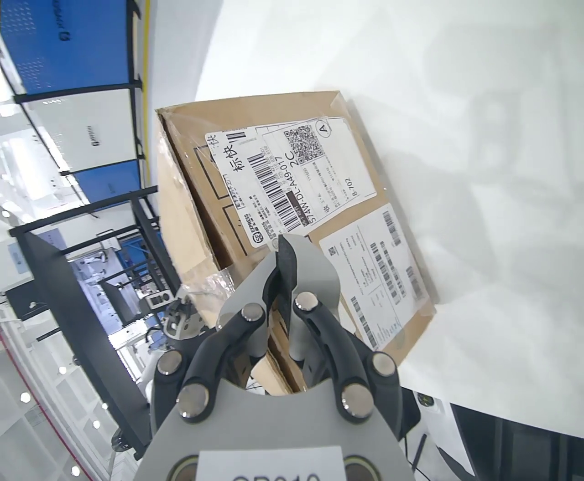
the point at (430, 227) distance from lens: 20.5 cm
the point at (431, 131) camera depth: 17.1 cm
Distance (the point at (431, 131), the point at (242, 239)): 17.6 cm
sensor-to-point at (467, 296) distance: 20.5 cm
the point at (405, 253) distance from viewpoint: 20.6 cm
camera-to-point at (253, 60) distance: 27.4 cm
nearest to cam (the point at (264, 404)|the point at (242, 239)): the point at (264, 404)
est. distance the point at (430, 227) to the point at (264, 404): 21.4 cm
